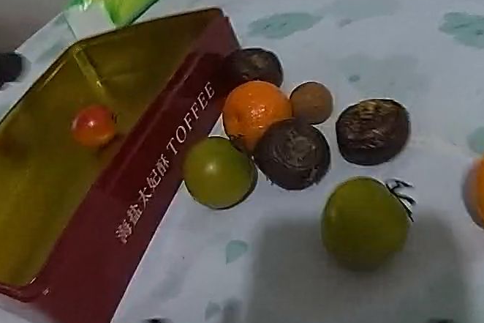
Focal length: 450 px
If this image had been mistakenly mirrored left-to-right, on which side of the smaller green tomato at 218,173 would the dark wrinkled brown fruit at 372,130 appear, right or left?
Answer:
left
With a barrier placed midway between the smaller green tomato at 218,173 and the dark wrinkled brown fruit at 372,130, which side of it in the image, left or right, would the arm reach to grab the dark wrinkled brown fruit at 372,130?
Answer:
right
